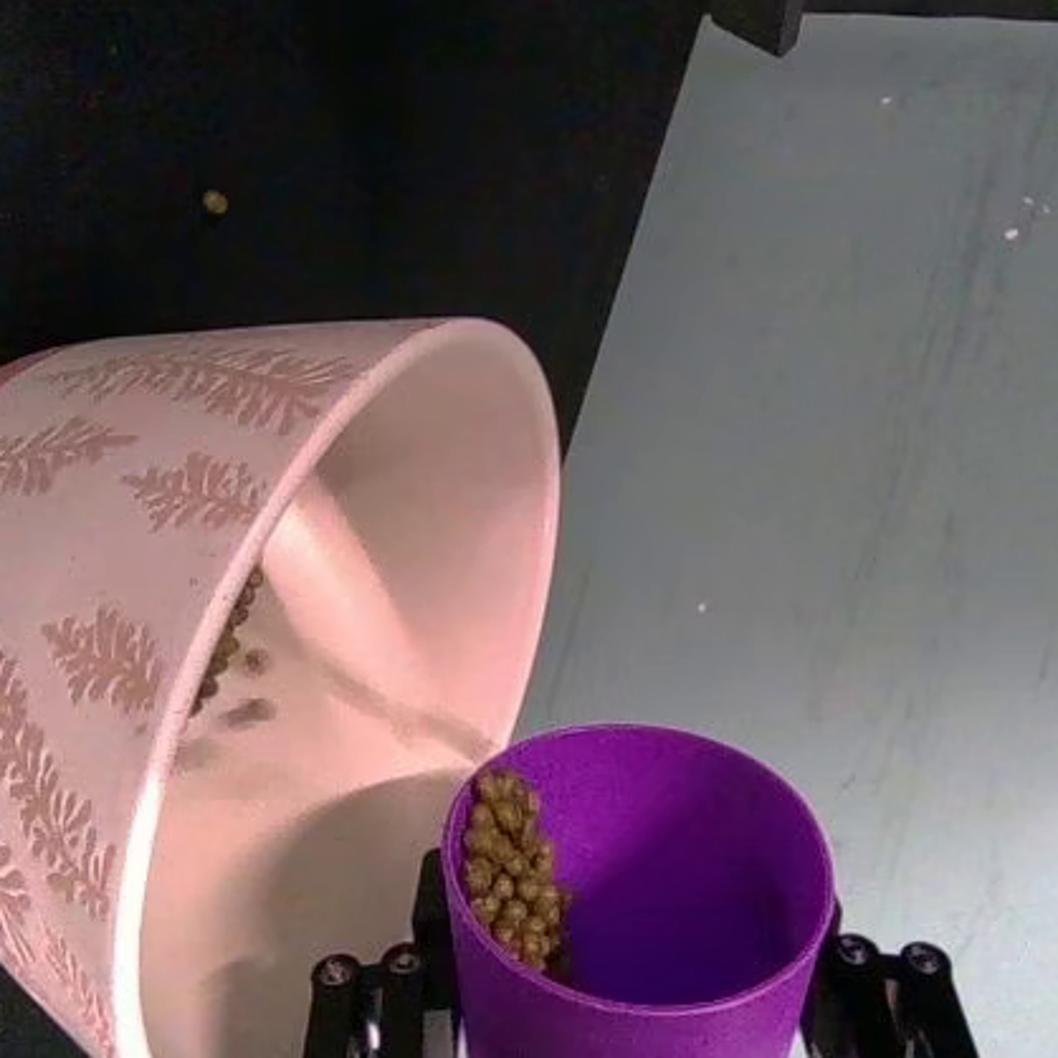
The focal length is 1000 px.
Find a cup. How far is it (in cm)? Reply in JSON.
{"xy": [178, 636], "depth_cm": 11.2}
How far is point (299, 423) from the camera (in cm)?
12.4
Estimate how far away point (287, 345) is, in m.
0.14
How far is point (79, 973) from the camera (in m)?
0.12
